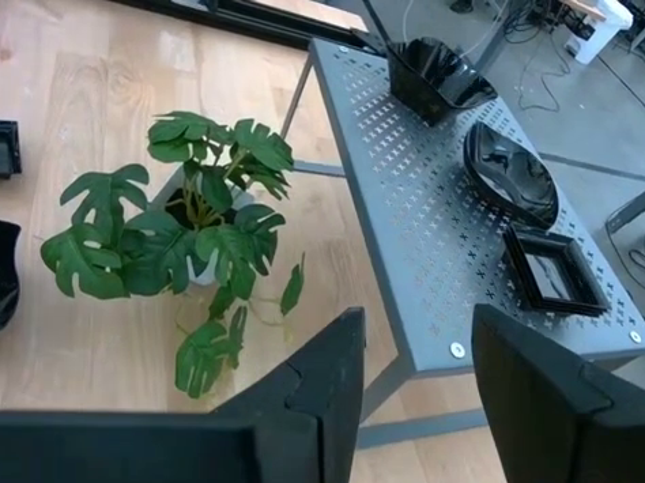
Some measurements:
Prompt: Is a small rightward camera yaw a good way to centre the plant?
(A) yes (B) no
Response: (B)

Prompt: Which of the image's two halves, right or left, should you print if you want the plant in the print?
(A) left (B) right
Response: (A)

